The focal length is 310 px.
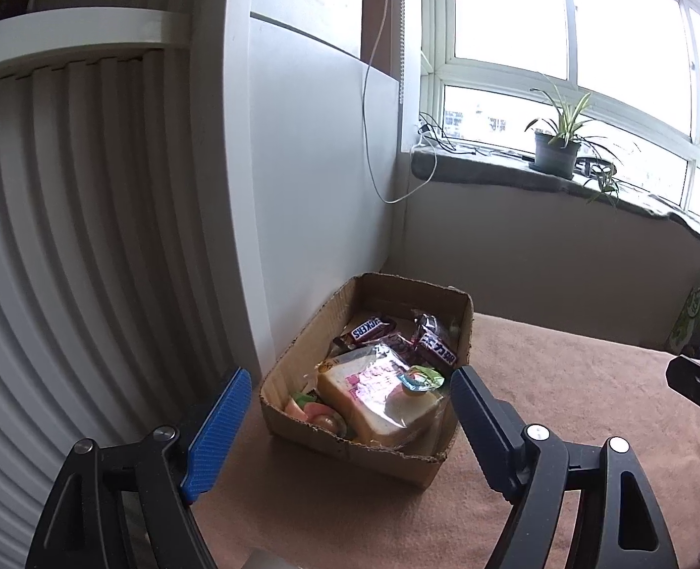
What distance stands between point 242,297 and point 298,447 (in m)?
0.16

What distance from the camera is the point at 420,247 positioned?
35.39 inches

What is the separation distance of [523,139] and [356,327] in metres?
1.44

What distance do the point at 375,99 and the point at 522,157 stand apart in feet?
2.83

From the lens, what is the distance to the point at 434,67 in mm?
1203

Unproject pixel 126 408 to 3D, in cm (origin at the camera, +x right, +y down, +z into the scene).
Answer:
(-28.4, 15.6, 29.6)

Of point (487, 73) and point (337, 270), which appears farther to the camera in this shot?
point (487, 73)

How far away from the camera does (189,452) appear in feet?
0.21

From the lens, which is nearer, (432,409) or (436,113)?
(432,409)

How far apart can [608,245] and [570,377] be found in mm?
598

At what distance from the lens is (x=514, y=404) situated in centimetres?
30.8

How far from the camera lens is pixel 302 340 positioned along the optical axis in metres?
0.32

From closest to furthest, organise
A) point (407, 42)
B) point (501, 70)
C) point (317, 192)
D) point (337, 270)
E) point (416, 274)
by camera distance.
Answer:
point (317, 192) → point (337, 270) → point (407, 42) → point (416, 274) → point (501, 70)

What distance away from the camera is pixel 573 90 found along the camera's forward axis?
999 millimetres

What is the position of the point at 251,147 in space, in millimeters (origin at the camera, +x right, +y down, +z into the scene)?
(-91, -127, 258)

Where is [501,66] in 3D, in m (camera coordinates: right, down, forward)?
(0.732, -1.053, 1.095)

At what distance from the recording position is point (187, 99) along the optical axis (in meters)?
0.21

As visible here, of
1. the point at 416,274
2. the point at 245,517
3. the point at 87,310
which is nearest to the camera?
the point at 245,517

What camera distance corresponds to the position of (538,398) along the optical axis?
311 mm

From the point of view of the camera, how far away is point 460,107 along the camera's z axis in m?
1.30

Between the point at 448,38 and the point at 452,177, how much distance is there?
98.8 cm

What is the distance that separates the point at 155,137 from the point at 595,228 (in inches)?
38.33

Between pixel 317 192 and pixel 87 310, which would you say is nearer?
pixel 87 310
